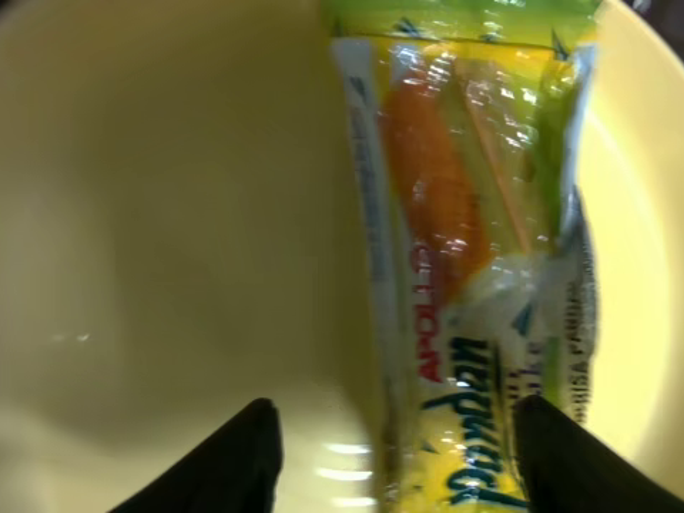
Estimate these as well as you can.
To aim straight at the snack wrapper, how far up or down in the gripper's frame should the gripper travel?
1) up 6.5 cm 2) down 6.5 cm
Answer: 1
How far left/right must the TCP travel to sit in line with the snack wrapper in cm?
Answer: Right 1.6 cm
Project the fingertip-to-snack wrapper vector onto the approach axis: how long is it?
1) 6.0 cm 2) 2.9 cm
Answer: 2
